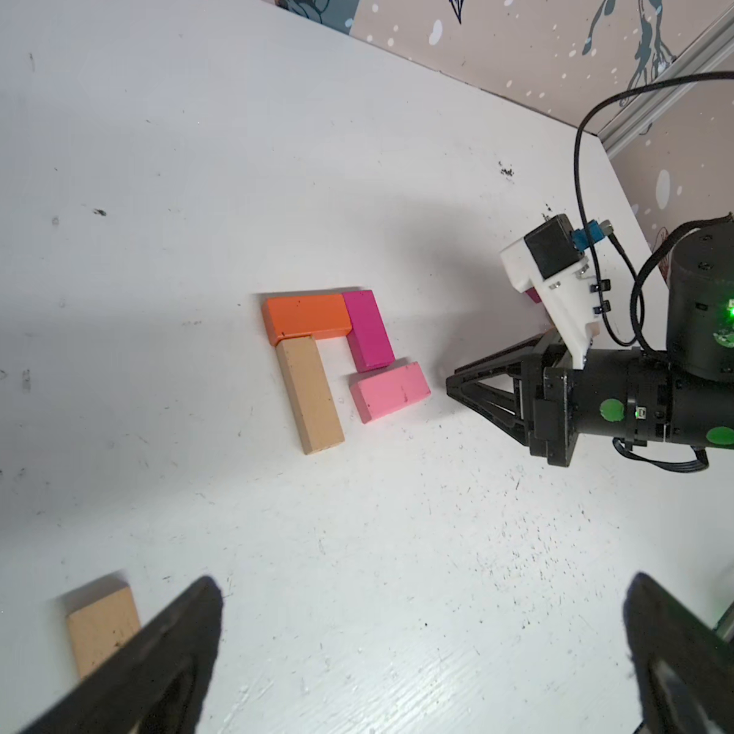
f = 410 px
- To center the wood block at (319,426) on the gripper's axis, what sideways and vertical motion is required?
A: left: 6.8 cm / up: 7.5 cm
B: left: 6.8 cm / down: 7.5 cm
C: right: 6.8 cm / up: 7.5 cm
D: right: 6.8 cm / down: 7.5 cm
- B
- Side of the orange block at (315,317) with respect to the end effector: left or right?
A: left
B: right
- A
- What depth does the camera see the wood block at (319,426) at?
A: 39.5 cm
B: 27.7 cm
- B
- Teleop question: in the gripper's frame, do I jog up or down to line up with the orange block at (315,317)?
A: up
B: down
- B
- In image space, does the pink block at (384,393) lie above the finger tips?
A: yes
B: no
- A
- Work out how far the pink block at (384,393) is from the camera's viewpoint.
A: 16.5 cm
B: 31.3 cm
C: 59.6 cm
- B
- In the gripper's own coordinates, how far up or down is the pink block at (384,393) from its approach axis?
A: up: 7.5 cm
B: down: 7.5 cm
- B
